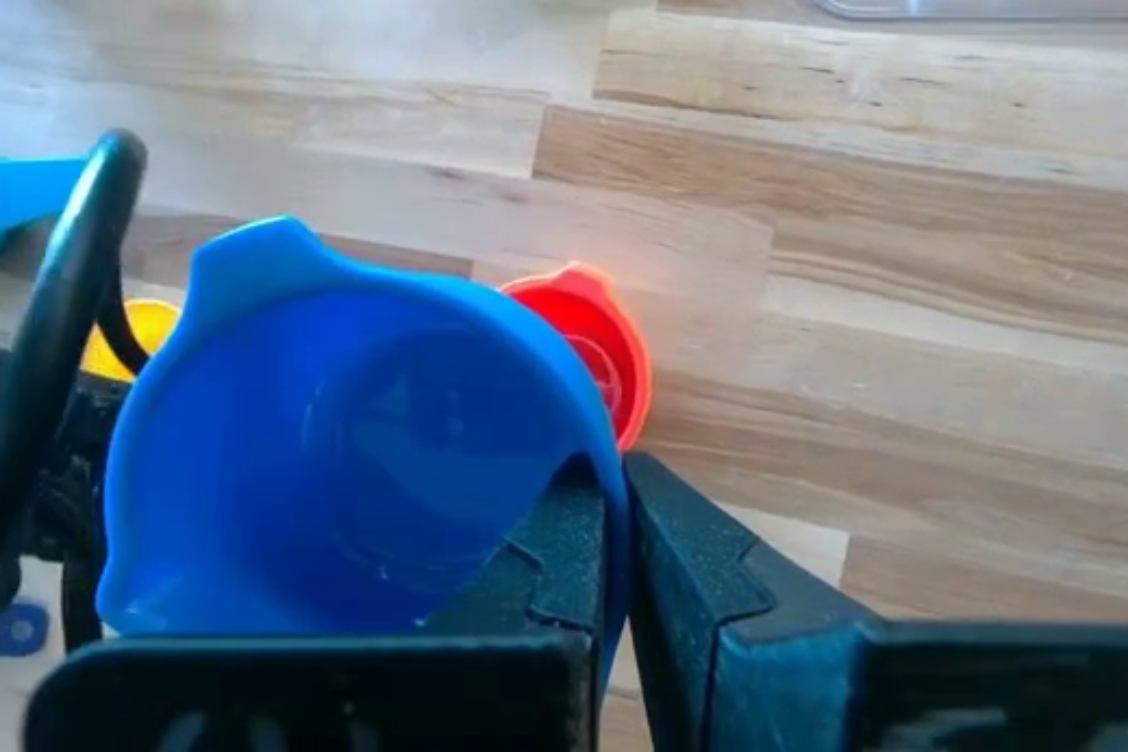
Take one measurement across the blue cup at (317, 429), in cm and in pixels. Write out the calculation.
True size ≈ 7.0 cm
Edges: (118, 422), (613, 440)
Apparent size = √((613 − 118)² + (440 − 422)²) = 495 px
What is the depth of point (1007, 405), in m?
0.295
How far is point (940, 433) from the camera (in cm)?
30.0
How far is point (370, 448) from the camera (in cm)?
13.1
